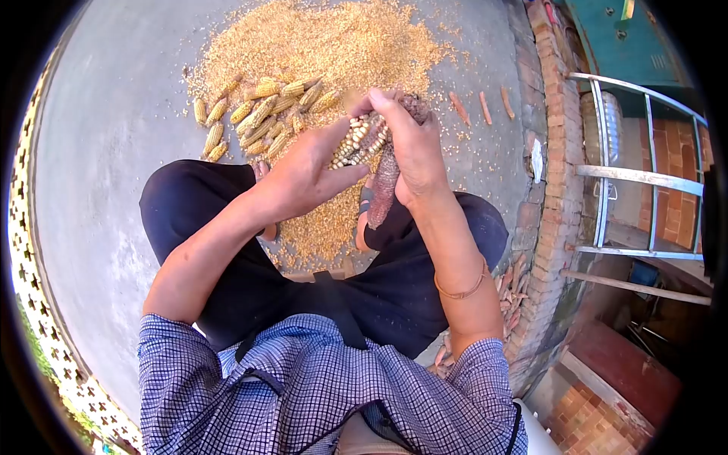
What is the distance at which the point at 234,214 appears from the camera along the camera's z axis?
0.194 metres

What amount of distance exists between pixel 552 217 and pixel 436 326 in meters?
0.879

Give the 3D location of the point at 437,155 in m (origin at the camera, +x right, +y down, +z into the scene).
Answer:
(0.066, -0.064, 0.199)

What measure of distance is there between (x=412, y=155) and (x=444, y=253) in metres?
0.119

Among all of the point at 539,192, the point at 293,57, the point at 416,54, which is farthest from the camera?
the point at 539,192

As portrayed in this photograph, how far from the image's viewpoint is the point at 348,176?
0.747 ft

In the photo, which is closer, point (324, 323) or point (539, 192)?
point (324, 323)

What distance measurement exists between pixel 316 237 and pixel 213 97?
59.8 centimetres

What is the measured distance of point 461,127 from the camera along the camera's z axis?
733 mm

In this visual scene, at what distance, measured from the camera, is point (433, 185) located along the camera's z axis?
0.657ft

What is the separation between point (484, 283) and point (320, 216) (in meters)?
0.555

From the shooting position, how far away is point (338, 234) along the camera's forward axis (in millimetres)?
750

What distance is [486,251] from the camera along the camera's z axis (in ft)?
0.959

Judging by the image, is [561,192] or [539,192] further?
[539,192]

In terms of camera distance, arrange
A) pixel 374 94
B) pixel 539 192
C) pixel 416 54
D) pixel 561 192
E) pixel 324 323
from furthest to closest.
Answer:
1. pixel 539 192
2. pixel 561 192
3. pixel 416 54
4. pixel 324 323
5. pixel 374 94

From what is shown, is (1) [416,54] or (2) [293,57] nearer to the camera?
(2) [293,57]

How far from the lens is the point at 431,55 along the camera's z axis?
65.4cm

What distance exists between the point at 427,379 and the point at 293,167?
1.006 feet

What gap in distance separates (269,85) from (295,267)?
1.921 feet

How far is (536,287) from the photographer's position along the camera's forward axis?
863 millimetres

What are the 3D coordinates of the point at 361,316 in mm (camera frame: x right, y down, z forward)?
(-5, 151, 366)

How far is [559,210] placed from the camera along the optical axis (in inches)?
30.06

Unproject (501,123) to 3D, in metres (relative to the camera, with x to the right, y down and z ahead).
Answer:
(0.541, -0.403, 0.743)
